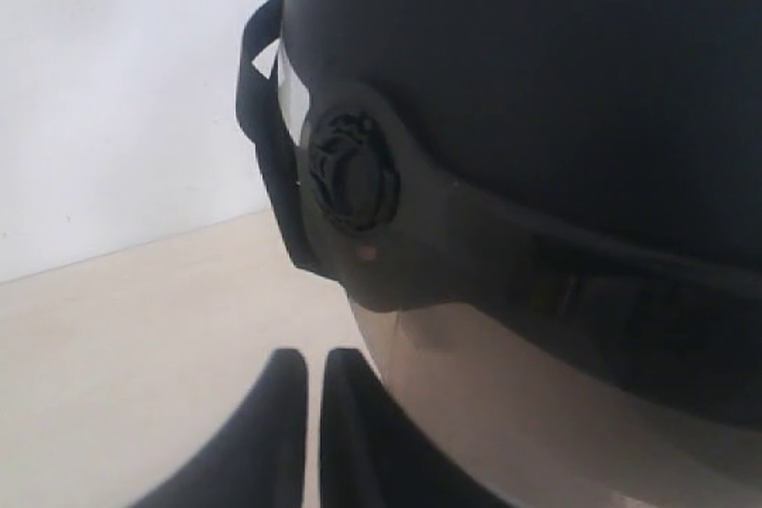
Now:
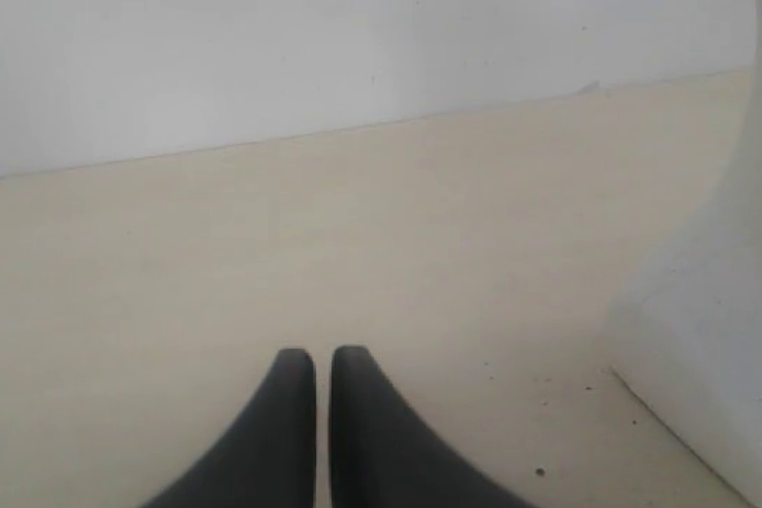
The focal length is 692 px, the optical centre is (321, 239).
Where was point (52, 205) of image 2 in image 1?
out of view
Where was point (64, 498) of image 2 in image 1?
out of view
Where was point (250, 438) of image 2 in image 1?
on the gripper
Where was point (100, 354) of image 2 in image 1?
out of view
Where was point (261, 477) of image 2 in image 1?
on the gripper
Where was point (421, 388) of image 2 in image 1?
out of view
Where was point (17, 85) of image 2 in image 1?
out of view
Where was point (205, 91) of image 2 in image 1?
out of view
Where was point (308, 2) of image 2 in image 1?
out of view
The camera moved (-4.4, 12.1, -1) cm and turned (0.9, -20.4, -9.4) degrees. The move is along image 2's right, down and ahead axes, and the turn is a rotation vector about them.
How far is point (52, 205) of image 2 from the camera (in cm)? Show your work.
In image 1: out of view, so can't triangulate
Depth: about 56.8 cm
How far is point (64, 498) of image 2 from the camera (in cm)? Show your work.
In image 1: out of view, so can't triangulate
Depth: about 31.4 cm
